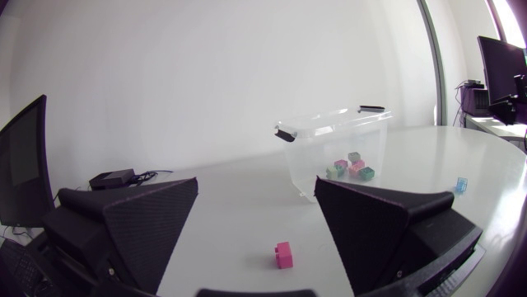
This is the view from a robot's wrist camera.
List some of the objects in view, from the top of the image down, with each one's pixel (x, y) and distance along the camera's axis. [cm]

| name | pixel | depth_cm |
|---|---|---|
| clear plastic storage box | [346, 145] | 37.1 |
| green toy block | [355, 156] | 38.7 |
| pink toy block | [353, 170] | 40.2 |
| green toy block | [332, 172] | 38.7 |
| green toy block | [366, 173] | 41.5 |
| pink toy block | [282, 251] | 23.6 |

